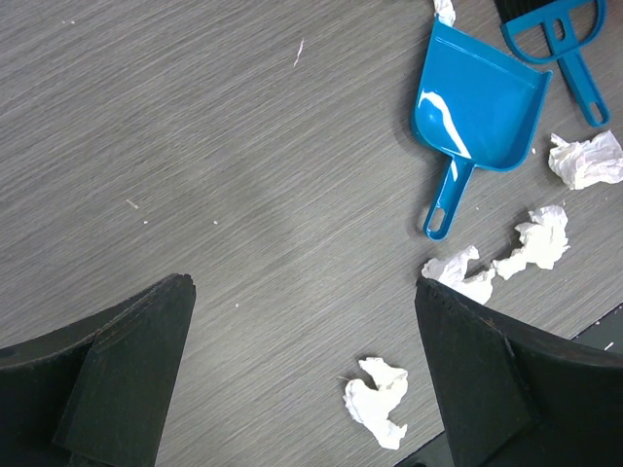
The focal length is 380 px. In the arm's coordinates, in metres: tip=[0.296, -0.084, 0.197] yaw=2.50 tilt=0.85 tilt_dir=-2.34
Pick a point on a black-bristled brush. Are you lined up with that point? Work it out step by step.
Black-bristled brush: pixel (520, 15)
Spot straight below the gripper: (274, 248)
Offset right in the picture: about 0.225 m
Offset up in the picture: about 0.215 m
Picture right, in the arm's axes = (cos(yaw), sin(yaw)) = (cos(2.50), sin(2.50)) = (-0.801, 0.598)
Picture up, in the arm's axes = (-sin(yaw), cos(yaw)) = (-0.598, -0.801)
Move = offset right * picture right + offset up * picture up = 0.225 * (-0.801, 0.598) + 0.215 * (-0.598, -0.801) = (-0.309, -0.038) m
Target = tip + move = (0.296, -0.084) + (-0.309, -0.038) = (-0.013, -0.122) m
Distance to move = sqrt((-0.309)^2 + (-0.038)^2) = 0.311 m
Lined up (within 0.02 m)? 0.311 >= 0.02, so no
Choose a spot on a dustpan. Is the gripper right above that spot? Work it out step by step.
Dustpan: pixel (479, 101)
Spot straight below the gripper: (274, 248)
Offset right in the picture: about 0.186 m
Offset up in the picture: about 0.133 m
Picture right, in the arm's axes = (cos(yaw), sin(yaw)) = (cos(2.50), sin(2.50)) = (-0.801, 0.598)
Picture up, in the arm's axes = (-sin(yaw), cos(yaw)) = (-0.598, -0.801)
Move = offset right * picture right + offset up * picture up = 0.186 * (-0.801, 0.598) + 0.133 * (-0.598, -0.801) = (-0.229, 0.005) m
Target = tip + move = (0.296, -0.084) + (-0.229, 0.005) = (0.067, -0.079) m
Distance to move = sqrt((-0.229)^2 + 0.005^2) = 0.229 m
Lined up (within 0.02 m)? 0.229 >= 0.02, so no
